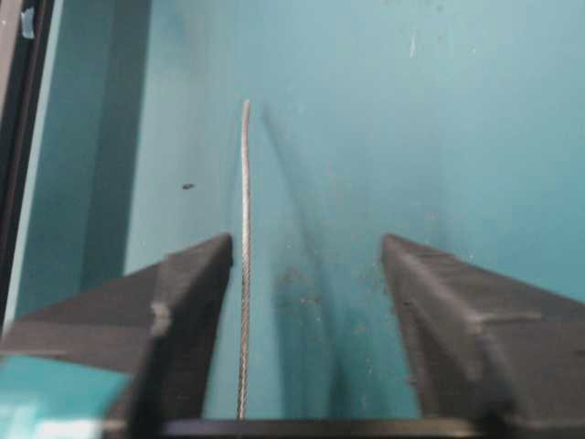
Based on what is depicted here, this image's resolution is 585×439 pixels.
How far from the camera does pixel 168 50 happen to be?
0.22 m

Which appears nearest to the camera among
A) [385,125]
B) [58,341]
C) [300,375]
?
[58,341]

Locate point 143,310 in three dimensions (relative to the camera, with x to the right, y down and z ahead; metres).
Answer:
(-0.022, 0.013, 0.092)

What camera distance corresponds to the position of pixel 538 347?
0.263 ft

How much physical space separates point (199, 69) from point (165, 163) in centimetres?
3.7

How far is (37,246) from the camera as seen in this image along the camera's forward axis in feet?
0.65

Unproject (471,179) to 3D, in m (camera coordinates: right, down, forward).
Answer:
(0.062, -0.016, 0.200)

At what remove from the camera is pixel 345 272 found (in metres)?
0.19

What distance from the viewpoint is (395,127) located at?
206 mm

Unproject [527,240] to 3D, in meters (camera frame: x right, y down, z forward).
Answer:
(0.078, 0.004, 0.194)

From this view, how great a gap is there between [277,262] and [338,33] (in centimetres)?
8.8

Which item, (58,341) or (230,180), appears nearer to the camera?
(58,341)

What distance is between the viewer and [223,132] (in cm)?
20.8

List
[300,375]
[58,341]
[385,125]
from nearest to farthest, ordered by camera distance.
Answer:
1. [58,341]
2. [300,375]
3. [385,125]

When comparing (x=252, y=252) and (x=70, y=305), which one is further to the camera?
(x=252, y=252)

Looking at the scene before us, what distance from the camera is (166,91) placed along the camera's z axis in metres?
0.21

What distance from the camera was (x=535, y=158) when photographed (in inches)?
7.95

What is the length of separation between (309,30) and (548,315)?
0.517ft

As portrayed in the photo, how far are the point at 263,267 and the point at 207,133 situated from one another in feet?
0.17

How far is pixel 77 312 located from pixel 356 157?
132mm

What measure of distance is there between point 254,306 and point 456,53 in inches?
4.55

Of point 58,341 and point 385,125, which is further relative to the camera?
point 385,125

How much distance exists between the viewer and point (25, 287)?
19.5cm
